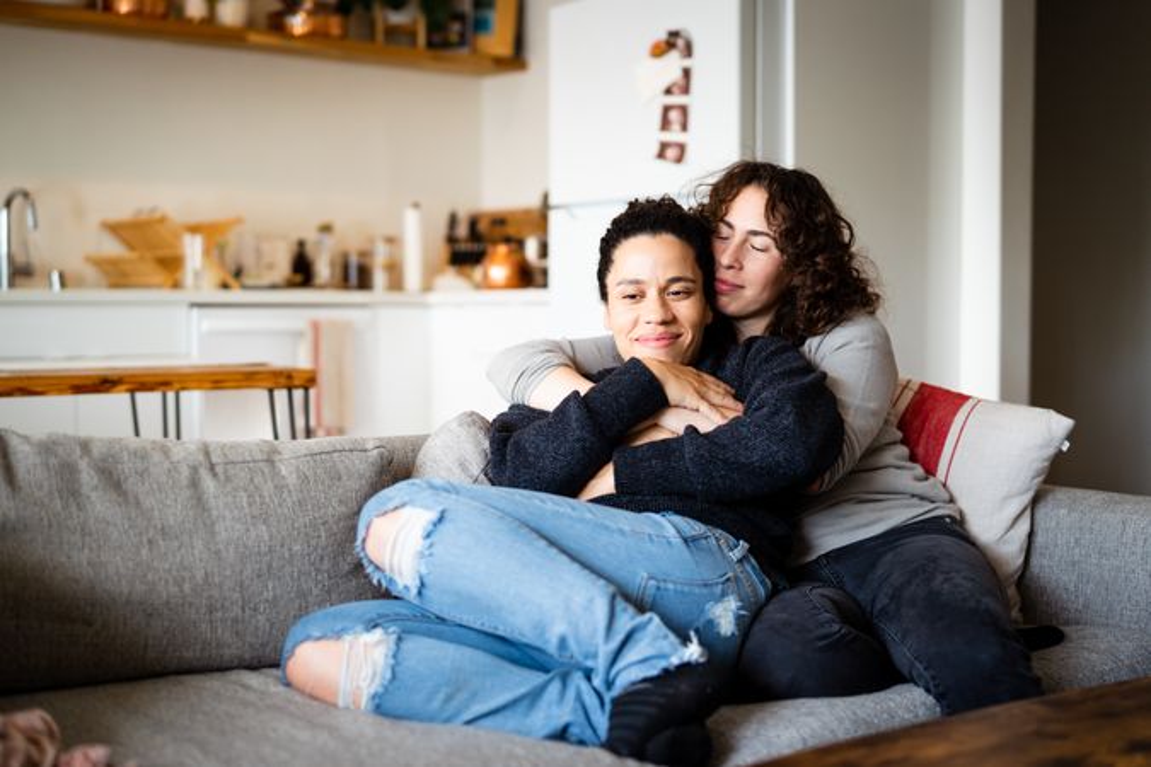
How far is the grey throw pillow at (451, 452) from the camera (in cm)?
223.4
